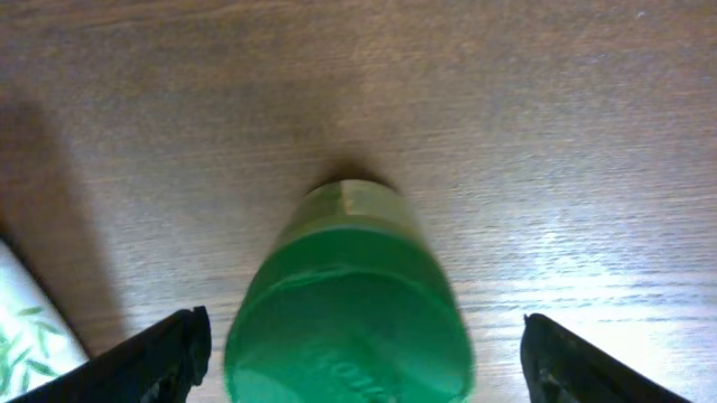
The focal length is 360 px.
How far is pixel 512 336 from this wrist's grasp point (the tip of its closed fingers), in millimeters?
39

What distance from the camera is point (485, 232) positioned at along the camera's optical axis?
0.555 ft

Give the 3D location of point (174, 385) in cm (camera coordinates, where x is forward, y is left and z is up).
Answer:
(7.2, 3.6, -3.7)

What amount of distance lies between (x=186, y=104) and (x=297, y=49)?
0.052 meters

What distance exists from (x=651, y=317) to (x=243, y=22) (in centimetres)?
23.7

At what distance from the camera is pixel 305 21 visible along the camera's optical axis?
143mm

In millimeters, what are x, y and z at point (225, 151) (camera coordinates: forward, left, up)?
(158, 57, 21)

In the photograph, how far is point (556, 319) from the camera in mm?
183

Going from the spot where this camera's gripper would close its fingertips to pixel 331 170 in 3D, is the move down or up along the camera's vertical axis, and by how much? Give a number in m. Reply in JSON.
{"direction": "up", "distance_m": 0.048}

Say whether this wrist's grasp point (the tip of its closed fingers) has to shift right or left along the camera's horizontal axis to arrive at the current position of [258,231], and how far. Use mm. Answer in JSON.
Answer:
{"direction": "left", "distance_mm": 45}

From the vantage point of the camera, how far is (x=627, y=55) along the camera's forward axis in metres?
0.145

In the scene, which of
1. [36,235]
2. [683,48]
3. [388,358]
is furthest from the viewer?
[36,235]

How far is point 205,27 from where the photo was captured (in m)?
0.143

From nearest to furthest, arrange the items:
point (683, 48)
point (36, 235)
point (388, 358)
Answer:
point (388, 358), point (683, 48), point (36, 235)

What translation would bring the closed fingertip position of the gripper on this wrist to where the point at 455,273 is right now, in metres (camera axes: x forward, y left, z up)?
(0.081, -0.049, -0.001)

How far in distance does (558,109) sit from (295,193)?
11.8 cm

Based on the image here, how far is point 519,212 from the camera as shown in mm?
166

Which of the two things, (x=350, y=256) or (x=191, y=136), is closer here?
(x=350, y=256)

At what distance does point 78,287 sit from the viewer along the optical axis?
18.0 cm

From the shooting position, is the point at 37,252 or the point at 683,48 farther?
the point at 37,252

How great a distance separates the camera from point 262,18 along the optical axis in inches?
5.60

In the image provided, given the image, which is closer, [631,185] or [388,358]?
[388,358]

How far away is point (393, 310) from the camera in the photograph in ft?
0.284

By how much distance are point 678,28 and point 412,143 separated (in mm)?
112

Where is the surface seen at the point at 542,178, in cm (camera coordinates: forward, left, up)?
(16.1, -8.3, 1.0)

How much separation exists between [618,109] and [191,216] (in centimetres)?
19.3

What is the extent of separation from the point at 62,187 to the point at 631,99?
0.827 feet
